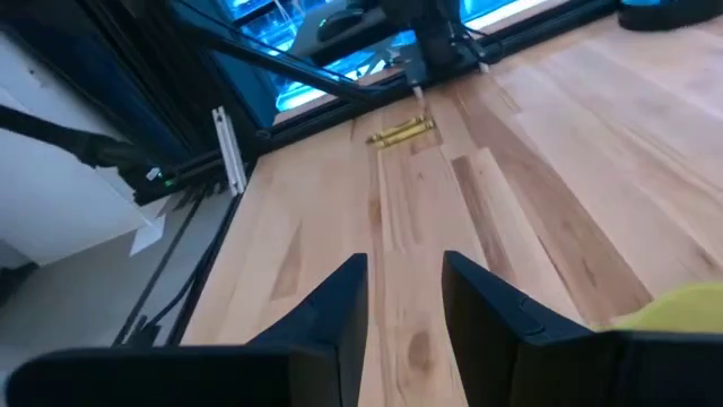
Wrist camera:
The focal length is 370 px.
[request] From this vantage point, how far off is pixel <392, 147>, in inches?
[reply] Around 19.5 inches.
[request] Compare the depth of pixel <588, 49> and pixel <664, 172>; which is closer to the camera?
[reply] Pixel <664, 172>.
[request] Which is nearer to us in this shot, pixel <472, 180> or pixel <340, 192>?
[reply] Pixel <472, 180>.
[request] What is the depth value of pixel <441, 132>, in inches?
[reply] Around 18.6 inches.
[request] Distance of pixel <499, 213> from the lens, in inches?
[reply] Around 12.9 inches.
[request] Estimate, in the real 3D scene, the distance from pixel <499, 213> to pixel <588, 49>. Give it in inches.
[reply] Around 12.4 inches.
[request] What is the Euclidean distance between pixel <392, 147> and pixel <340, 192>, in inches?
[reply] Around 3.9 inches.
